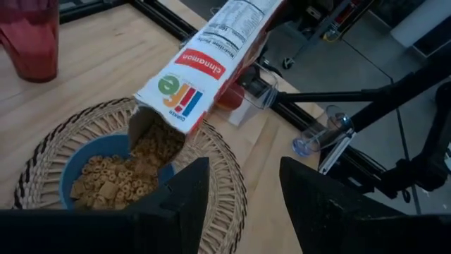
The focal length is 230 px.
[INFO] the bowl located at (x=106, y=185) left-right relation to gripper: left
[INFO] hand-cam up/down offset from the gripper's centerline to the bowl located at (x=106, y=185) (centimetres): down by 14
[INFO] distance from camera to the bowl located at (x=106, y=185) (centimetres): 34
